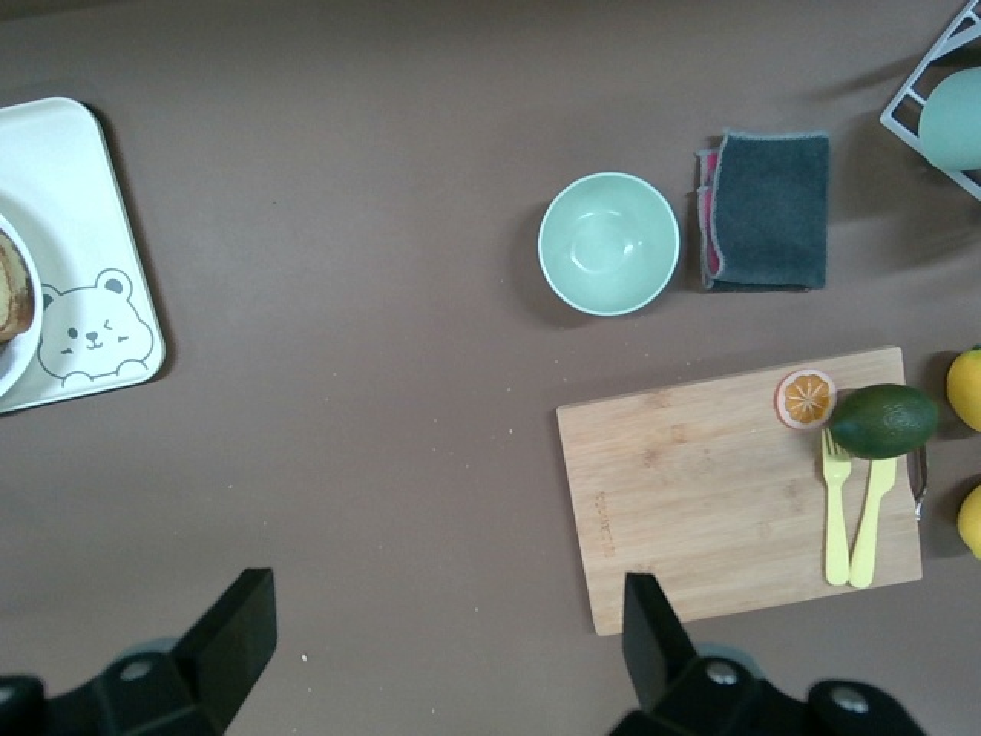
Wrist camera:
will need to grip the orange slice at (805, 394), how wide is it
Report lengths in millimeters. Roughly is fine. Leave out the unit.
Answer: 56
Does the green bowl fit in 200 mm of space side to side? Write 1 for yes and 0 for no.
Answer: 1
